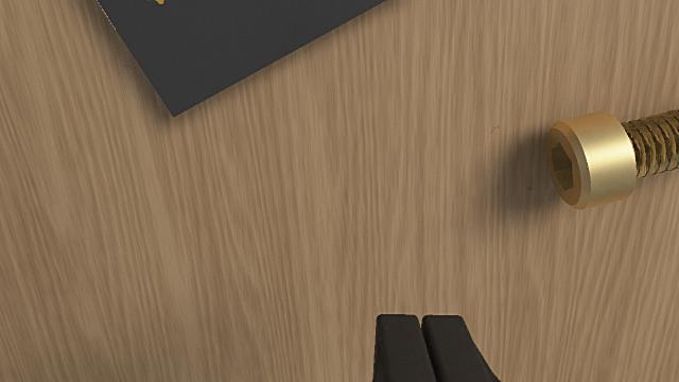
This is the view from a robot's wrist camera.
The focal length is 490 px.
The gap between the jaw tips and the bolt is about 88 mm.
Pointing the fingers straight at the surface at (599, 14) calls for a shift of 69 mm right and 78 mm up.
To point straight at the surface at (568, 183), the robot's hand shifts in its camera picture up.
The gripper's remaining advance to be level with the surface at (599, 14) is 75 mm.
